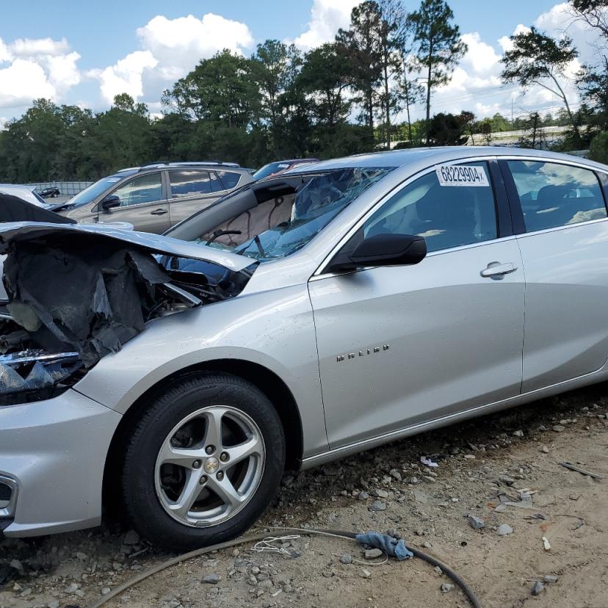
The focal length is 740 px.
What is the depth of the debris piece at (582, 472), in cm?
393.4
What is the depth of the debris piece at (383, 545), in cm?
322.3
